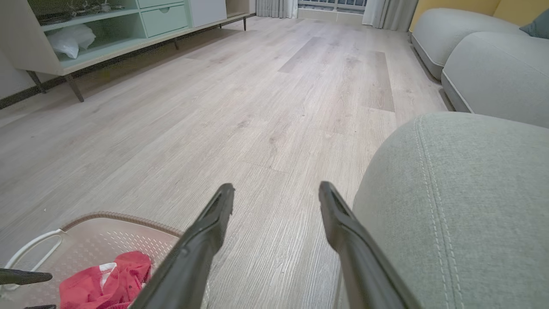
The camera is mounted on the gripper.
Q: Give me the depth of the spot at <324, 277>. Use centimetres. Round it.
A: 47 cm.
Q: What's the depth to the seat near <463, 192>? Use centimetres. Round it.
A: 19 cm.
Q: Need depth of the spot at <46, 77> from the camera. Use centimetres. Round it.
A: 113 cm.
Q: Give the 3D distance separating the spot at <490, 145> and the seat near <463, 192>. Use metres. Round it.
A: 0.10 m.
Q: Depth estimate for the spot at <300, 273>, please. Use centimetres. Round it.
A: 47 cm.
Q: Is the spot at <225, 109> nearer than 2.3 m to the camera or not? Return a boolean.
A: True
